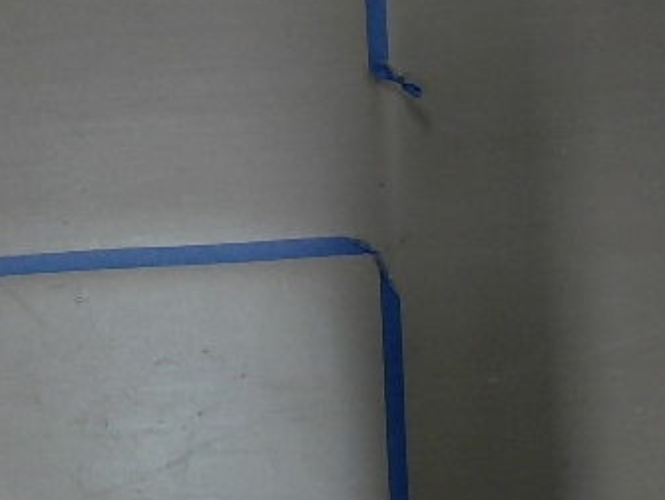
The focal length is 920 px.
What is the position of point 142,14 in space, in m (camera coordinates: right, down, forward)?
(-0.093, -0.115, 0.449)

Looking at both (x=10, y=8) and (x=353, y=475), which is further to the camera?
(x=353, y=475)

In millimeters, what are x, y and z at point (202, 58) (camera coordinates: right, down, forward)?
(-64, -94, 452)

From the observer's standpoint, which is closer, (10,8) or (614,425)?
(10,8)

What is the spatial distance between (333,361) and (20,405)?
0.163 metres

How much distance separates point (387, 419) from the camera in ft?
1.576

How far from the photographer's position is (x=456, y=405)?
1.574 ft

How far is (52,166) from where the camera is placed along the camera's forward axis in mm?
459

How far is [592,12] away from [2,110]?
0.294m

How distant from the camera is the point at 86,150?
0.458 metres

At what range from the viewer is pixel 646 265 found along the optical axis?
1.541 feet

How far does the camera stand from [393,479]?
48.5 cm

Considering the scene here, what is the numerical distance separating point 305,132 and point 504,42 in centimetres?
10.7

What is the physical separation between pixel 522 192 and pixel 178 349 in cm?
19.2

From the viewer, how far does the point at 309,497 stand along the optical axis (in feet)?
1.596

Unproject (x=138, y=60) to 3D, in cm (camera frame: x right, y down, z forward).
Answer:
(-9.6, -9.3, 45.2)

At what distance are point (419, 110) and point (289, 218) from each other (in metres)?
0.084

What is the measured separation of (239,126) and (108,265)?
0.320 ft

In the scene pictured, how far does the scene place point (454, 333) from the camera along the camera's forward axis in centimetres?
47.4

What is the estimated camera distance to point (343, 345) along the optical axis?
47.4cm
